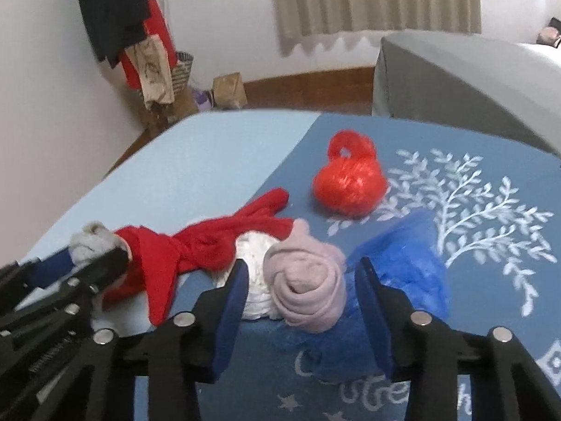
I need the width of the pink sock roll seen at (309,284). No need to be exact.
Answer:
2 in
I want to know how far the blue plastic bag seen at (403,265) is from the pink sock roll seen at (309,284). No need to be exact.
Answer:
2 in
